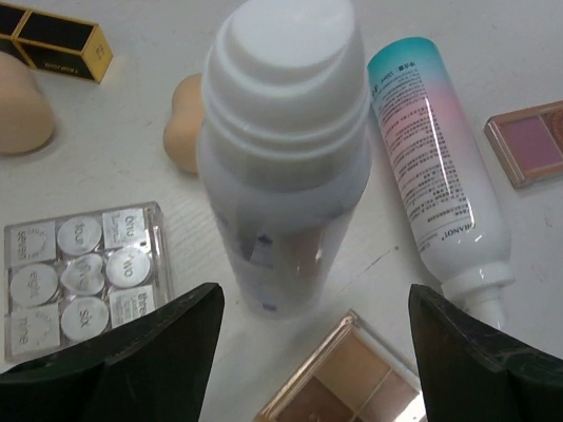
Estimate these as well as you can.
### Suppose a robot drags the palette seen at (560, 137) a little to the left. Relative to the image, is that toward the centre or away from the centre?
Toward the centre

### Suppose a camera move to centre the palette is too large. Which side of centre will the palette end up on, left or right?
Left

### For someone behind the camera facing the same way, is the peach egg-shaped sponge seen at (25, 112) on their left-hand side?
Yes

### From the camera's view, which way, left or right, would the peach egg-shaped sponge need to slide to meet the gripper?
Right

